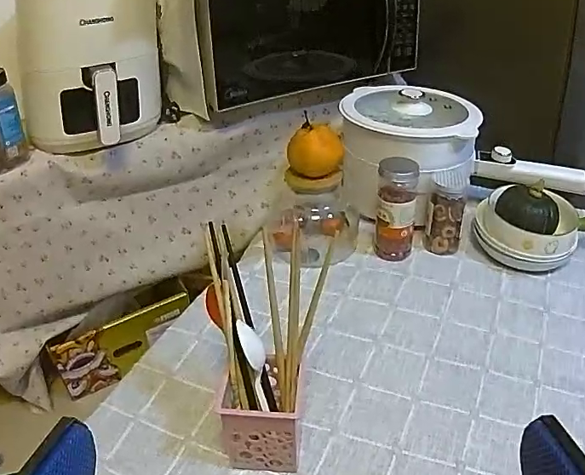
Question: Estimate how far from the lens the point at x=2, y=363 is.
A) 75.9 inches
B) 31.0 inches
C) 48.5 inches
Answer: B

Question: Work out how far the point at x=306, y=235 is from the camera's viewpoint.
A) 33.2 inches
B) 68.2 inches
Answer: A

Question: Distance, the point at x=117, y=286 to the point at x=479, y=436?
A) 12.4 inches
B) 25.4 inches
Answer: B

Question: Can you tell how far the point at x=453, y=466 is from the camera?
A) 19.2 inches
B) 13.3 inches
C) 6.4 inches
D) 9.2 inches
Answer: A

